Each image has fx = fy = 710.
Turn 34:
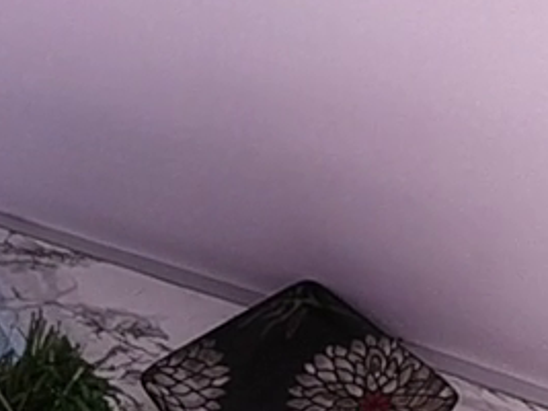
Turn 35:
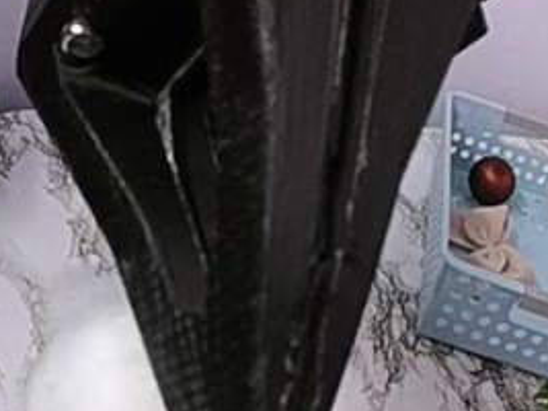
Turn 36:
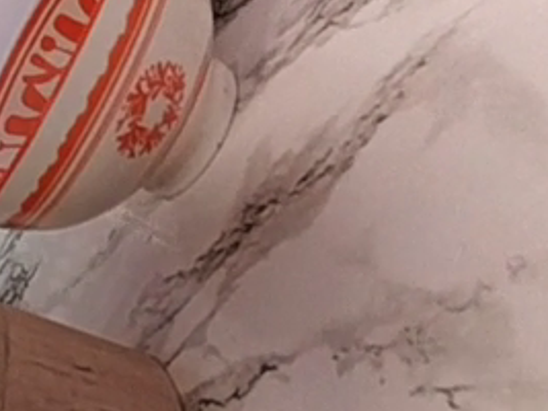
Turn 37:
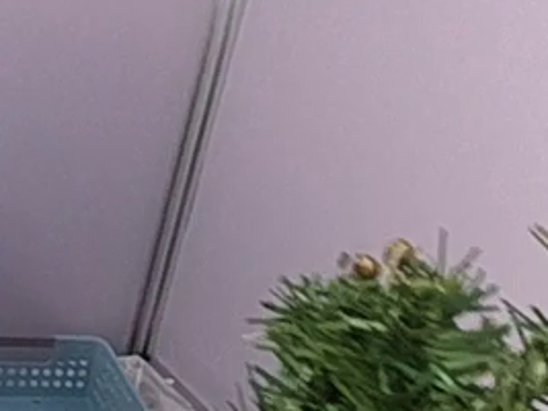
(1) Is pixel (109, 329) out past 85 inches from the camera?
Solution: no
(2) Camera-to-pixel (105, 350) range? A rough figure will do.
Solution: approx. 32 inches
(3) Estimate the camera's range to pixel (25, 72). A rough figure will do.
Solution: approx. 31 inches
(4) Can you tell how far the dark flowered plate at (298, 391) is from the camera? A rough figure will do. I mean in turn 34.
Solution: approx. 22 inches
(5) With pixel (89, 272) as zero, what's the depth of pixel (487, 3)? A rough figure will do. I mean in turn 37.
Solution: approx. -11 inches
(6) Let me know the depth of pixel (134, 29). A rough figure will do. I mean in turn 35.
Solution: approx. 4 inches
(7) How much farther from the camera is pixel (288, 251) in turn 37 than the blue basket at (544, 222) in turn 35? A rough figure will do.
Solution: 6 inches
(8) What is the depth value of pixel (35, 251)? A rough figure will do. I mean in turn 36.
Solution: approx. 13 inches
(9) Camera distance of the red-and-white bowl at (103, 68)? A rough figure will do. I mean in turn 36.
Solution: approx. 6 inches
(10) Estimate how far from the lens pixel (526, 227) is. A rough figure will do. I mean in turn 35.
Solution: approx. 27 inches
